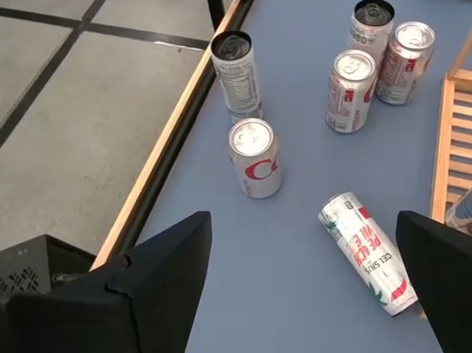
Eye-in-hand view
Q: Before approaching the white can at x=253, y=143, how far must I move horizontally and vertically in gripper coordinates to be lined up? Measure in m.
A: 0.034 meters to the left; 0.060 meters down
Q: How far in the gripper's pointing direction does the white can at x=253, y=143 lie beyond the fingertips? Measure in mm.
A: about 306 millimeters
